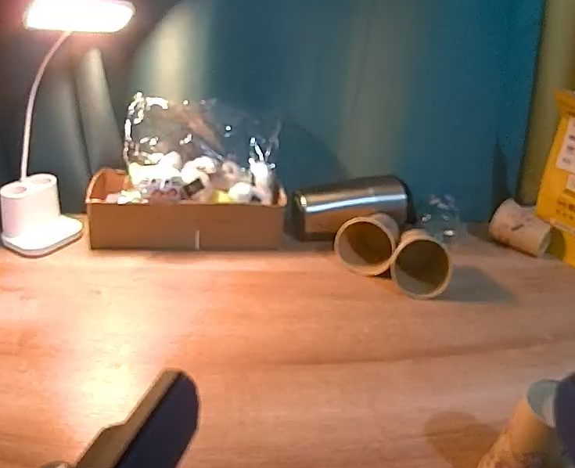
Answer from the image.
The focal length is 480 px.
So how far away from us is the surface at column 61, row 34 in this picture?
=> Its depth is about 516 millimeters.
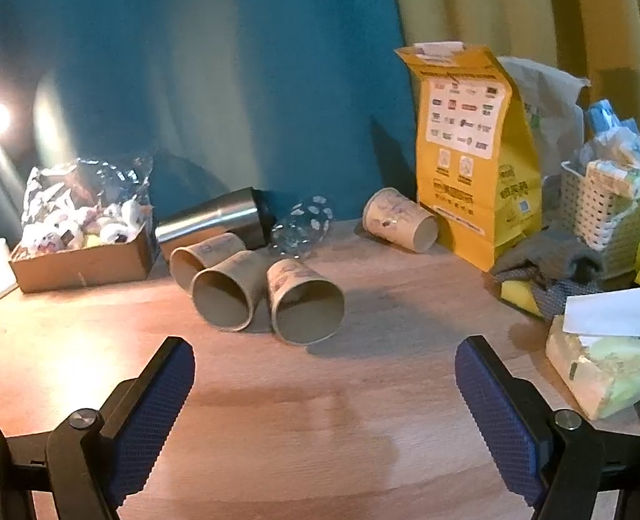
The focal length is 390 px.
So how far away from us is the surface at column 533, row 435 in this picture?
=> Its depth is about 68 millimeters.
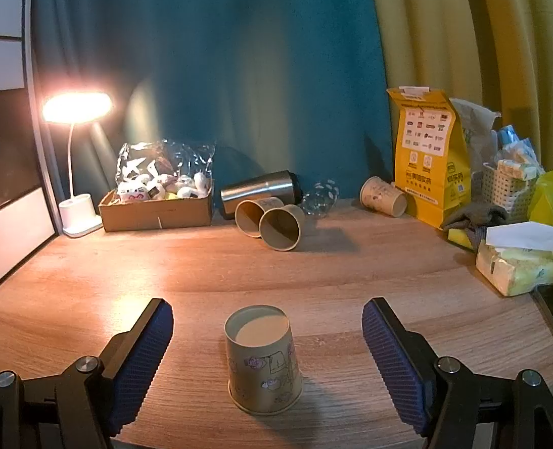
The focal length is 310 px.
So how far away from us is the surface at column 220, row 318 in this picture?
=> Its depth is about 369 millimeters.
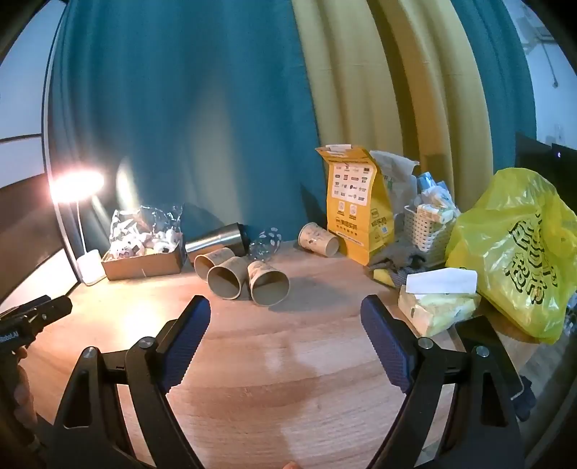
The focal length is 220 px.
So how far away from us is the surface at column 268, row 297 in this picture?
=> Its depth is about 415 millimeters.
